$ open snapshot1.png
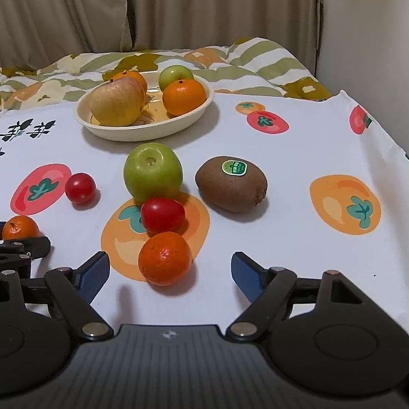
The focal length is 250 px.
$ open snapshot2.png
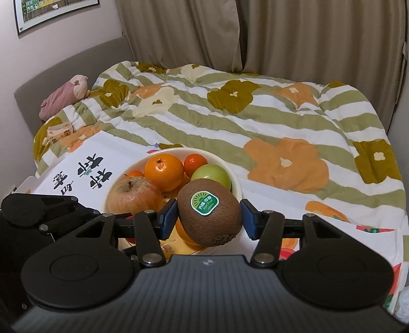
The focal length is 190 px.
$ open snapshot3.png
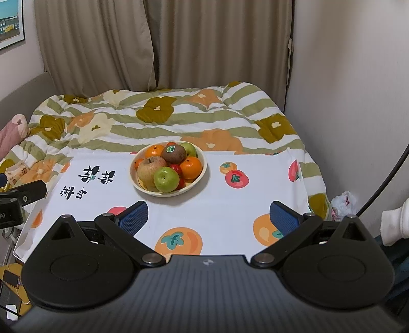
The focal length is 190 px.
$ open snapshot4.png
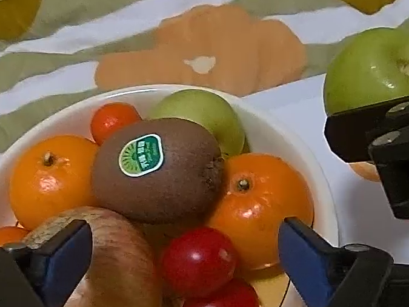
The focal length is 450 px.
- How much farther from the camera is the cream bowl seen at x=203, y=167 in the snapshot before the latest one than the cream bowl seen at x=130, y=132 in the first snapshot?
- 7.5 inches
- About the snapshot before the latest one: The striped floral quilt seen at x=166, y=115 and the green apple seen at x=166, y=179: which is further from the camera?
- The striped floral quilt
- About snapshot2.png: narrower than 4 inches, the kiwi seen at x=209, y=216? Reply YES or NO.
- YES
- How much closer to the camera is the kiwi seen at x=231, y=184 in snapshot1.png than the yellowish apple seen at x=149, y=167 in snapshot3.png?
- 8.2 inches
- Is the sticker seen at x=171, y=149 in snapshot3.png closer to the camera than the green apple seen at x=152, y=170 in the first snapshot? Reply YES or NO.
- NO
